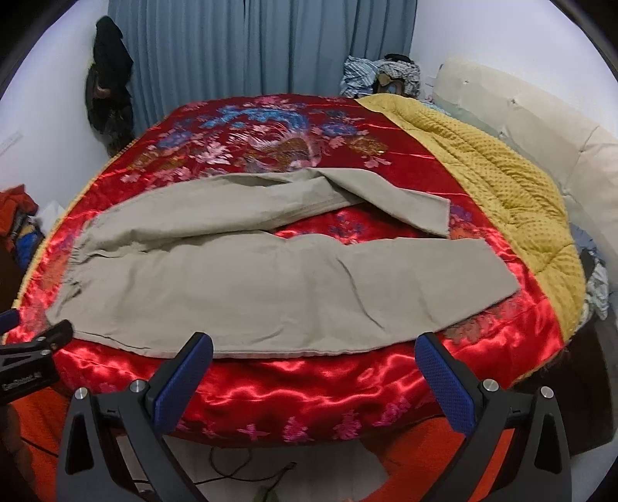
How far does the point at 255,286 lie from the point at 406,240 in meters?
0.263

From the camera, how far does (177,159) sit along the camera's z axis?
0.572 m

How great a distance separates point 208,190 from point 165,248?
6.68 inches

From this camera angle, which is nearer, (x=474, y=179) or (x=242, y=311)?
(x=242, y=311)

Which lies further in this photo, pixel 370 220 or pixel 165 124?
pixel 165 124

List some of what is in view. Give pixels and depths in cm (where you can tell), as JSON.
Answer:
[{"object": "cream headboard", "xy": [541, 112]}, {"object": "yellow quilted blanket", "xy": [502, 174], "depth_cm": 57.2}]

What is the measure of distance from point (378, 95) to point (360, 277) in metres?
1.566

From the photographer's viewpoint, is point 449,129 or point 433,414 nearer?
point 433,414

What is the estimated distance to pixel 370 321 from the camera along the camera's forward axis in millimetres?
293

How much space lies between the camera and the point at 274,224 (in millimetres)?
406

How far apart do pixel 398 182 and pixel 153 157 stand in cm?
78.8

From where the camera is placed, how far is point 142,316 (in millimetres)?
264

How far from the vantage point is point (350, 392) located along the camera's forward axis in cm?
22.5

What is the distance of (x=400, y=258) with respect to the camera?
0.366 m

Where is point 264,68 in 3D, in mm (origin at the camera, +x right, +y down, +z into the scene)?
(-469, -1852, 1629)

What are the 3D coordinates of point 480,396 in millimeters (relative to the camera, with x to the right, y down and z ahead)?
(60, 48, 60)

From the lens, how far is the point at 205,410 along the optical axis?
197mm

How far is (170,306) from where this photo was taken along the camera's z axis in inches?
11.15
